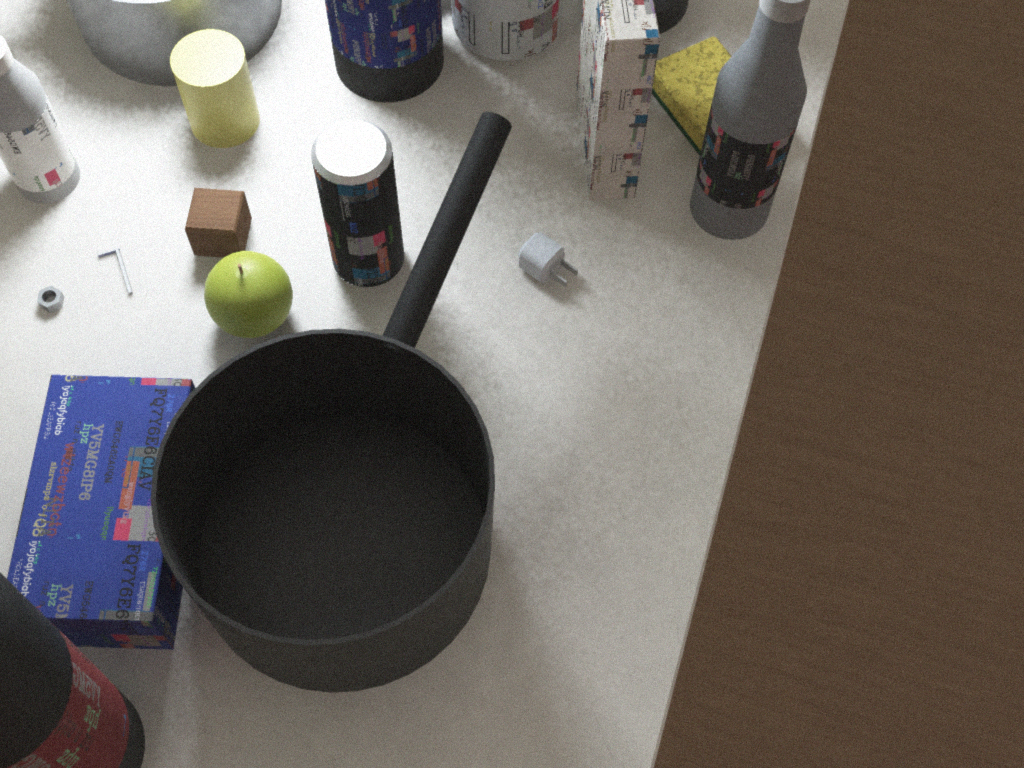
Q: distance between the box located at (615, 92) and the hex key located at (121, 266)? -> 38.0 cm
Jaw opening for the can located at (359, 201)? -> 5.1 cm
